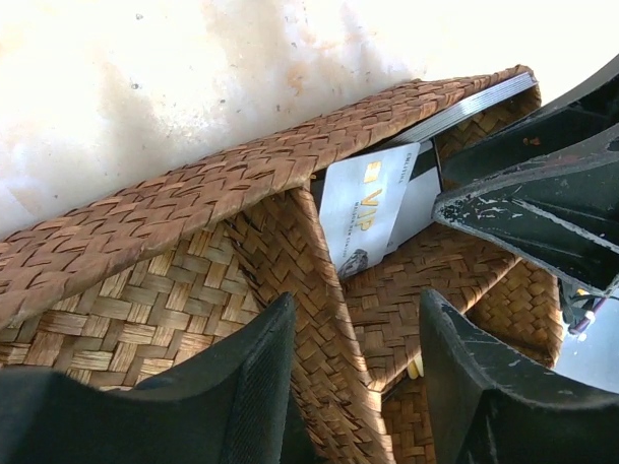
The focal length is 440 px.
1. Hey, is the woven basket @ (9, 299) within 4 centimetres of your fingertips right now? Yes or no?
No
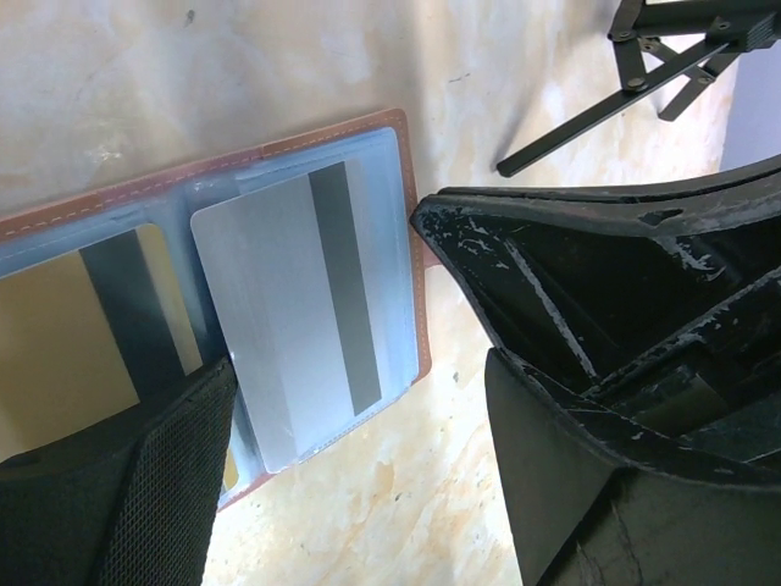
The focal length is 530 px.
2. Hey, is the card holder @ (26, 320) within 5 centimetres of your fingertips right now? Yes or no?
No
